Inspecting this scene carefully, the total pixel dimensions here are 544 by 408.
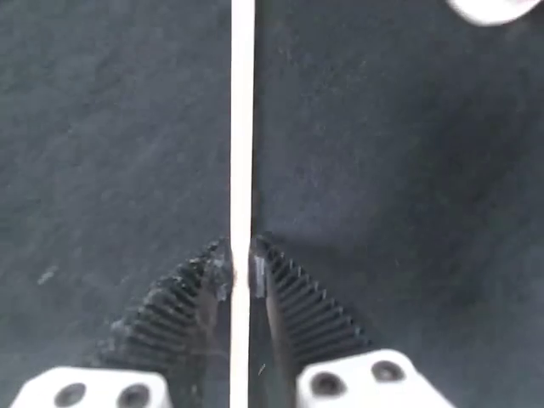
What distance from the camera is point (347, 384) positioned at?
7.3 centimetres

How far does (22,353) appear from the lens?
11.8cm

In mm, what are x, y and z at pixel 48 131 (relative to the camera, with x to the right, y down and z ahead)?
(-58, -18, 103)

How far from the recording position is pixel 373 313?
0.138 meters

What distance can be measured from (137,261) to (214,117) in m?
0.049

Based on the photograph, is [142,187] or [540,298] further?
[540,298]

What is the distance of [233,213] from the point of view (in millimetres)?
119

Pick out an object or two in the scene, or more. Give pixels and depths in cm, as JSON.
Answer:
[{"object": "loose chopstick", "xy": [242, 128], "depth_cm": 11.2}]

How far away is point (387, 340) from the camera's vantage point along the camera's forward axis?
14.2 cm

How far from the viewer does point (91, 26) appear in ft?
0.322

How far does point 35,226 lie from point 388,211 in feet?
0.351

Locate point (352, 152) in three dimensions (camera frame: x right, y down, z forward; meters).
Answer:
(0.026, -0.014, 0.120)

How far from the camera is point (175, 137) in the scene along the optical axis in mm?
109

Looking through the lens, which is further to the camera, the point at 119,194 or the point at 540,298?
the point at 540,298

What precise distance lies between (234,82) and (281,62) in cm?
1.5

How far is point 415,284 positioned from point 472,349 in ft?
0.135

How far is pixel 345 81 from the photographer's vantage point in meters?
0.114

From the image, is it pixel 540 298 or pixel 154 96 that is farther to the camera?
pixel 540 298
